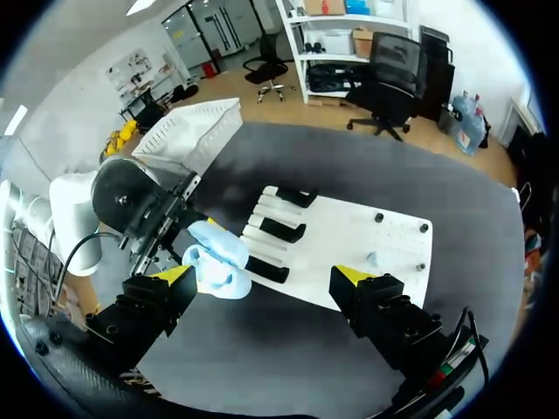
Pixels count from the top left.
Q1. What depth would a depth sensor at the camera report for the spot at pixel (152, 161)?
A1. The camera is 45.4 centimetres from the spot at pixel (152, 161).

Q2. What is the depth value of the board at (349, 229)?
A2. Roughly 24.8 centimetres from the viewpoint.

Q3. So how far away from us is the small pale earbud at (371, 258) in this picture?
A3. Roughly 21.4 centimetres.

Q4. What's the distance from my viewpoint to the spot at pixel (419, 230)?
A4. That's 20.9 centimetres.

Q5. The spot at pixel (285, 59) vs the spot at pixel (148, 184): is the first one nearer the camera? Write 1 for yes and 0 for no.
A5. 0

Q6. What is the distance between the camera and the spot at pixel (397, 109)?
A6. 88.1 centimetres or so.

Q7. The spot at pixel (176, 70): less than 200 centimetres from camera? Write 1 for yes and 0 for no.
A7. 0

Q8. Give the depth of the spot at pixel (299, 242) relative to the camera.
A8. Maybe 26.0 centimetres.

